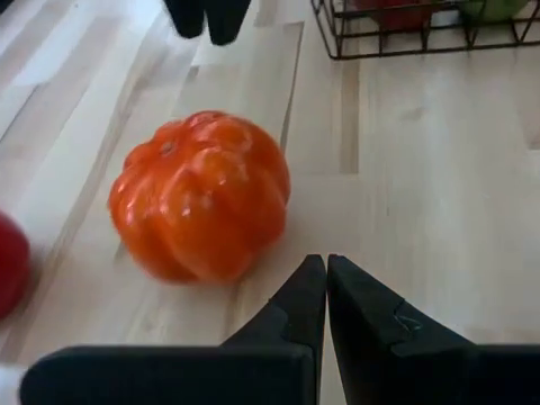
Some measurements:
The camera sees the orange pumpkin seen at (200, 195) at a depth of 135 mm.
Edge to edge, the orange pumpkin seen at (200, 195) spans 74 mm.
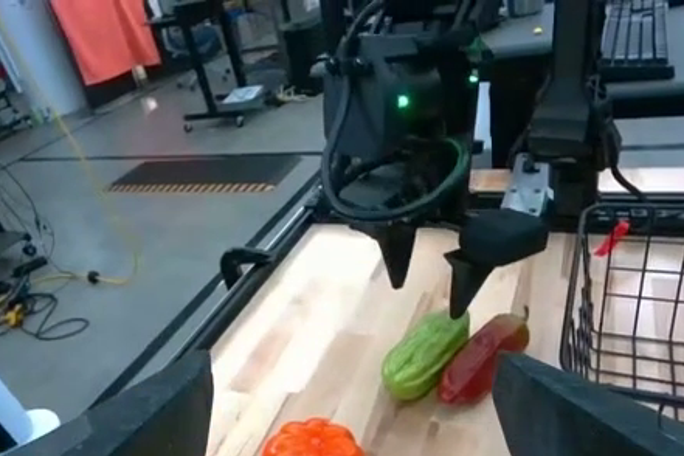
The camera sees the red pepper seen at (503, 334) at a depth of 463 mm.
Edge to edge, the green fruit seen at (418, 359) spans 43 mm.
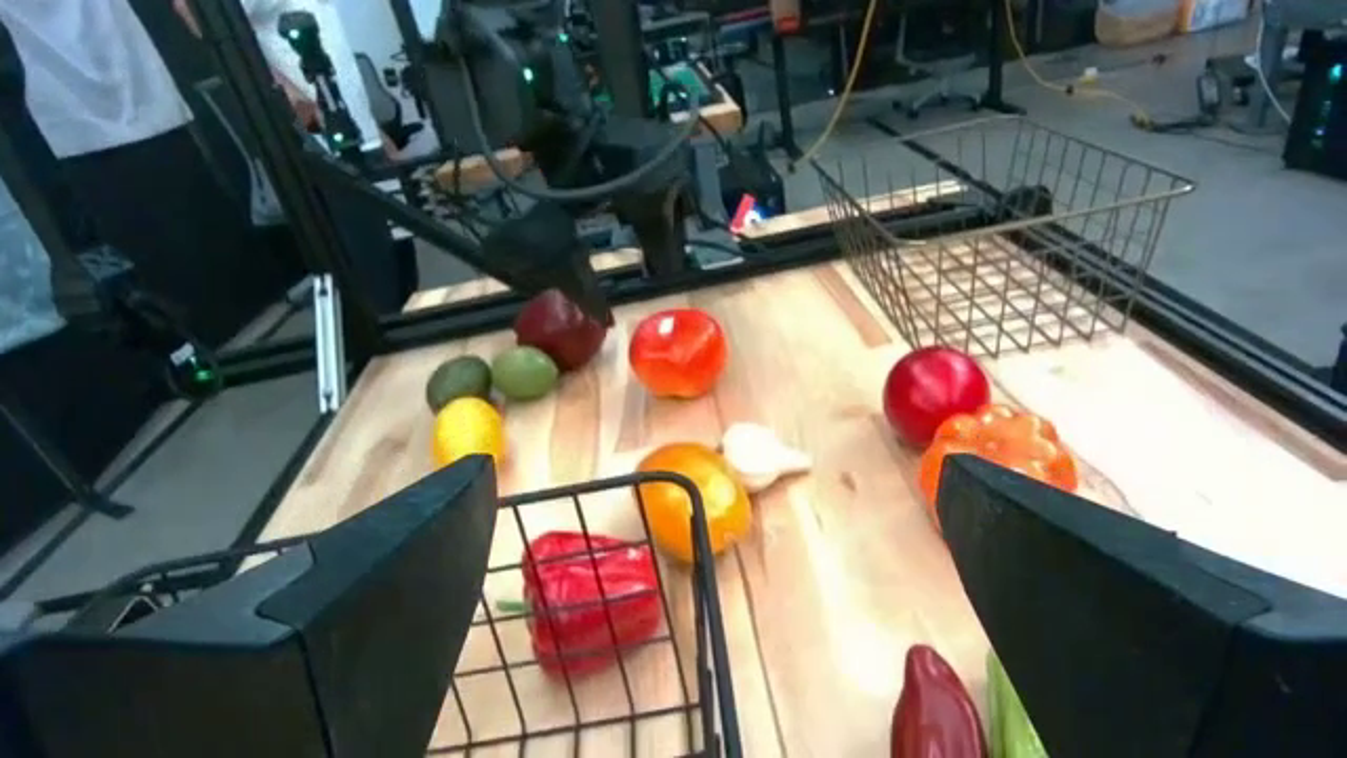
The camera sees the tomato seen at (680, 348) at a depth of 550 mm.
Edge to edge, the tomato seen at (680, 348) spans 80 mm.
